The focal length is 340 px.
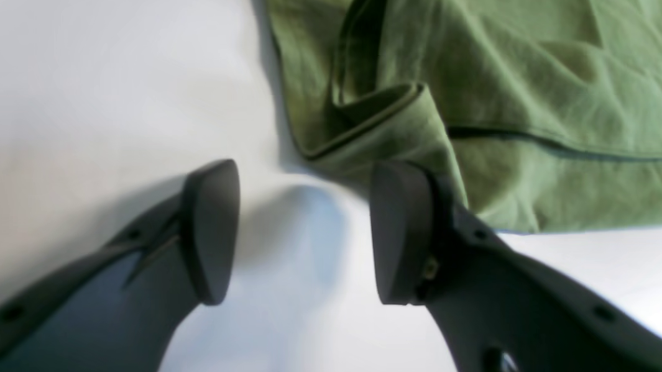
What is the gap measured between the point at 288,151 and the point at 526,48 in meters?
0.112

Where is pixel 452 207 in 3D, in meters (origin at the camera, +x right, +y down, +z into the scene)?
(0.029, 0.005, 0.082)

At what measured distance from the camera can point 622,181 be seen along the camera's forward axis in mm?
180

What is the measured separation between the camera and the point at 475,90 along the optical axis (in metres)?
0.140

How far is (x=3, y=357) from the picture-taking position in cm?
4.2

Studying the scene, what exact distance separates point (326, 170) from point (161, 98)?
6.8 centimetres

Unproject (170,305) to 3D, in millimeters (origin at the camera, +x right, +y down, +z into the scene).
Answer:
(-39, 29, 78)

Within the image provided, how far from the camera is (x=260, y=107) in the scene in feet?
0.440

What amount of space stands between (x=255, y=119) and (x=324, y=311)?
0.078 metres

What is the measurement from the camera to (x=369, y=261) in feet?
0.439

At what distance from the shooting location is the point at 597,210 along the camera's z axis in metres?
0.173

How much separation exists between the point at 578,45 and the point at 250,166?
0.583 ft

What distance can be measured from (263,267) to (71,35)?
0.112m

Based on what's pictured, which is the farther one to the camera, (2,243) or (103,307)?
(2,243)

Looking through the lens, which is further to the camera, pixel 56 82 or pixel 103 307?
pixel 56 82

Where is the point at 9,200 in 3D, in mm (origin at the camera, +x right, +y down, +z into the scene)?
(-108, 5, 106)

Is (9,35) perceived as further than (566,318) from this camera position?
Yes

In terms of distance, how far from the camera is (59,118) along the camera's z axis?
116 mm

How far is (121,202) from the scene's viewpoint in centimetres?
11.5

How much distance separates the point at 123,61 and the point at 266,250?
3.51 inches

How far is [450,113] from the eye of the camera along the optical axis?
143mm
